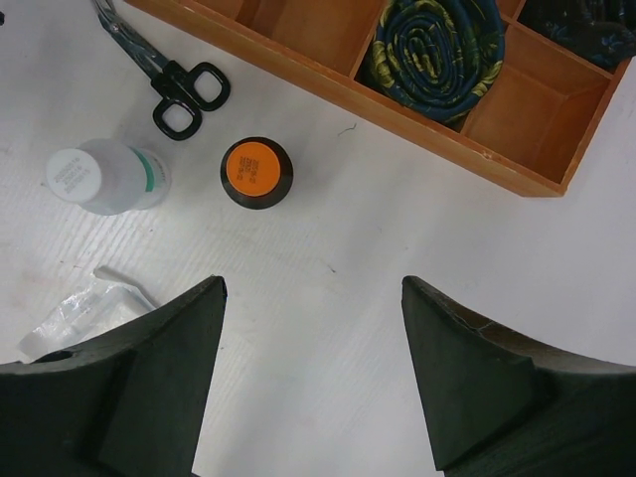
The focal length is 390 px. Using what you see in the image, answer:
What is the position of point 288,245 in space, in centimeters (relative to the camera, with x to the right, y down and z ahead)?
(-2.3, 0.5, 30.8)

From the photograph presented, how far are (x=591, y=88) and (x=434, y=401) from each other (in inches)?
11.42

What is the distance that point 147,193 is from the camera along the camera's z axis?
24.7 centimetres

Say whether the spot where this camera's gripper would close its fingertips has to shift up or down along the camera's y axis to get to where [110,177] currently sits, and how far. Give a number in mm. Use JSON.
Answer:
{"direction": "up", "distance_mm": 50}

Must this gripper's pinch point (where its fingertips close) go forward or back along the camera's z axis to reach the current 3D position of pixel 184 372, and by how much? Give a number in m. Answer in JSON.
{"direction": "back", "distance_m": 0.048}

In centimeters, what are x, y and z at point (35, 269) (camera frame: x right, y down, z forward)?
(-21.5, 2.3, 29.2)

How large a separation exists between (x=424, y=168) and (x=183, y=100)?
0.193 metres

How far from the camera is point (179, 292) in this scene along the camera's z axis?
30.4cm

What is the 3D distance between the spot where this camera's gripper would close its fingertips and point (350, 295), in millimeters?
172

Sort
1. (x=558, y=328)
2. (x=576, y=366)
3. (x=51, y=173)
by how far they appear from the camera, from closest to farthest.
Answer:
(x=576, y=366) → (x=51, y=173) → (x=558, y=328)

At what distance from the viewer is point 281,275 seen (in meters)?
0.310

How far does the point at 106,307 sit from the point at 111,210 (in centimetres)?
10.6

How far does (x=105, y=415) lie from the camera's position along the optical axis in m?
0.065

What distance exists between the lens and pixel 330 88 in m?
0.272

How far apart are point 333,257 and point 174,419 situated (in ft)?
0.736

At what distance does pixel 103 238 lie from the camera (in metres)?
0.295

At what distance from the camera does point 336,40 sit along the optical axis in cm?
29.3

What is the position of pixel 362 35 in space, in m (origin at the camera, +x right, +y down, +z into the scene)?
(0.034, -0.156, 0.294)

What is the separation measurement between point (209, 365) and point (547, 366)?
0.097m

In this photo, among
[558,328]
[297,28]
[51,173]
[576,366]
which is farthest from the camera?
[558,328]

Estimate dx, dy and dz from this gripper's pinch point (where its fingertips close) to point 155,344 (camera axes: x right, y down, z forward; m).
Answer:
(-0.034, 0.006, -0.065)

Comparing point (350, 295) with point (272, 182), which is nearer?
point (272, 182)

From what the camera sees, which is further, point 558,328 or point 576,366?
point 558,328

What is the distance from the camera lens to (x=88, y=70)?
0.925 feet

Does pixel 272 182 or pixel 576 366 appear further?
pixel 272 182

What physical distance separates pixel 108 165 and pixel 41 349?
0.608 feet

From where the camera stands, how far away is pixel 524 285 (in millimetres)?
330
